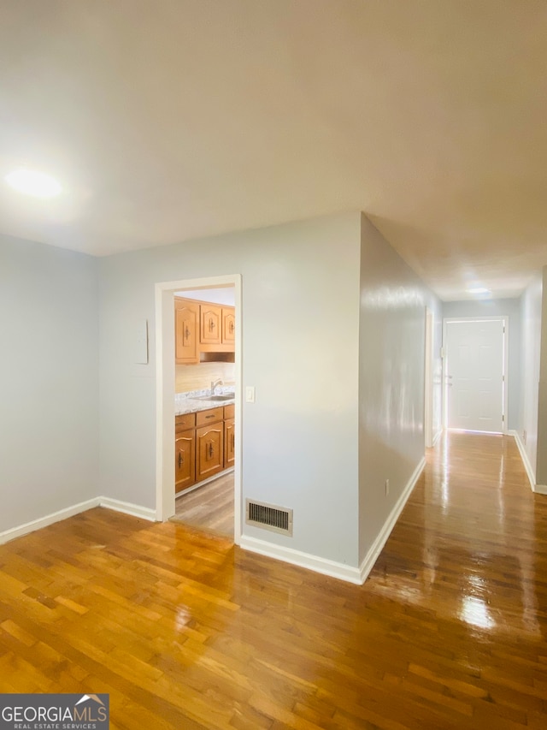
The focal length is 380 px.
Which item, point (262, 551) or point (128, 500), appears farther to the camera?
point (128, 500)

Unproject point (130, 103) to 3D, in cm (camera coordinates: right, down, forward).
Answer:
(-51, -92, 133)

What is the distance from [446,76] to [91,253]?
3.16 metres

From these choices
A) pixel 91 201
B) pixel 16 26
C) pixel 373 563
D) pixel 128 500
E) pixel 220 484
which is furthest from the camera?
pixel 220 484

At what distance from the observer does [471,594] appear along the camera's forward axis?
91.4 inches

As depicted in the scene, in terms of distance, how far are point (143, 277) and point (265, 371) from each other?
1.48 metres

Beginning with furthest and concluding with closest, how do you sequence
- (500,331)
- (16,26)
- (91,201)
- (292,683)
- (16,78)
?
(500,331) > (91,201) > (292,683) > (16,78) > (16,26)

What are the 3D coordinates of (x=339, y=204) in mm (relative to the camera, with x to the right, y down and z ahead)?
(392, -950, 2234)

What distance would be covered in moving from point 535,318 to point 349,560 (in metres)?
3.60

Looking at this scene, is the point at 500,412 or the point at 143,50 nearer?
the point at 143,50

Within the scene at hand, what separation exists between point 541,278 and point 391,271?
2045mm

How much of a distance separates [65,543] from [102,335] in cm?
179

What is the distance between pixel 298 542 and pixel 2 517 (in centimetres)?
230

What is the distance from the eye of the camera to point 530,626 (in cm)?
204

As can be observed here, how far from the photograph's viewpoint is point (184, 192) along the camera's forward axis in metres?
2.08

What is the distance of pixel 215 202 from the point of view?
7.32 feet

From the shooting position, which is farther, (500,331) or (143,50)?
(500,331)

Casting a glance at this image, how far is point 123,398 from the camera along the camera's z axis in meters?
3.50

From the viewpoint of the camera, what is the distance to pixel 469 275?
439cm

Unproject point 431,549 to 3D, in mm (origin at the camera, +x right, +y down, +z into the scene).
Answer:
(1192, 1396, 2855)

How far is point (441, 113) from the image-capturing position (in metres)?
1.36

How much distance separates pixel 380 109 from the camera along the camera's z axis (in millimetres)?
1352

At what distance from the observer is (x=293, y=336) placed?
8.55 ft
